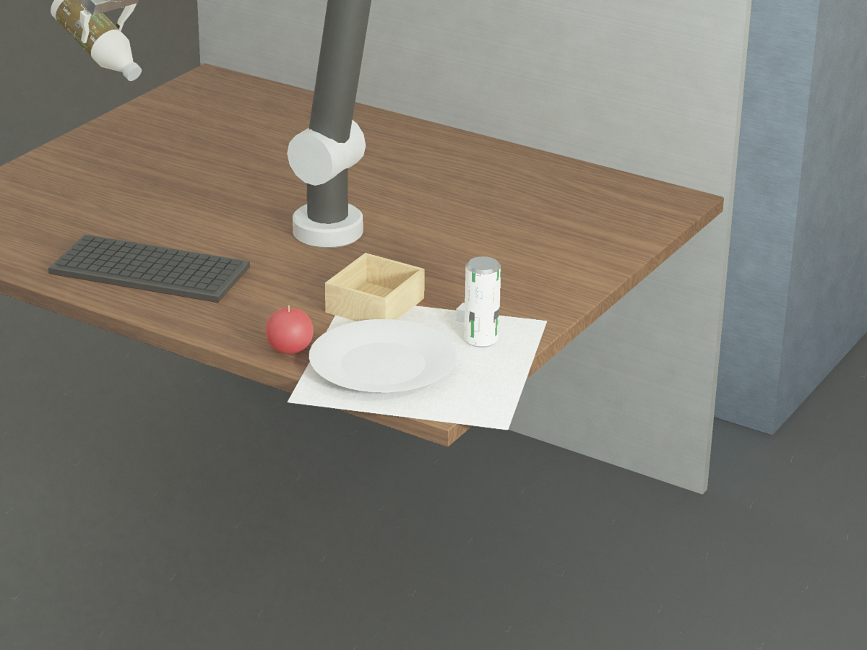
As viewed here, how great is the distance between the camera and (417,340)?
3118 millimetres

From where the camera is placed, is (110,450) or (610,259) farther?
(110,450)

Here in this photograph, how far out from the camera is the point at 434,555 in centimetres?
371.7

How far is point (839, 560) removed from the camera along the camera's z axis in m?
3.72

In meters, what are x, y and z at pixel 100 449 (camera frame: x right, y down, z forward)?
(-0.660, 0.247, 4.020)

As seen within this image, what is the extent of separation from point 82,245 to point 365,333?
0.55m

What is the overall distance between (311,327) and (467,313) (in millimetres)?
240

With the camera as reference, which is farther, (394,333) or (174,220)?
(174,220)

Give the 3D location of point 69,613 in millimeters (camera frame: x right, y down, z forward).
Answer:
(-636, 505, 3554)

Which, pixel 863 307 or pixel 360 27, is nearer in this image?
pixel 360 27

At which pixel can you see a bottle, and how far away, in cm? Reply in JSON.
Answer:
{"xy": [99, 39], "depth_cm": 351.5}

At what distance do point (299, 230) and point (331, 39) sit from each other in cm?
34.9

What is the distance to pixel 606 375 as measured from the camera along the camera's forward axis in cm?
391.1

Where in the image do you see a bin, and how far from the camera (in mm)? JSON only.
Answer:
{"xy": [374, 289], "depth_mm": 3278}

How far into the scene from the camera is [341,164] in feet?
11.00

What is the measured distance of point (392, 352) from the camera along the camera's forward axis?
3097mm

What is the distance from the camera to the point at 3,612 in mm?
3554

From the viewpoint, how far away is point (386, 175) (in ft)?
12.03

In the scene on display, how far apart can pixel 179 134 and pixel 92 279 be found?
602 mm
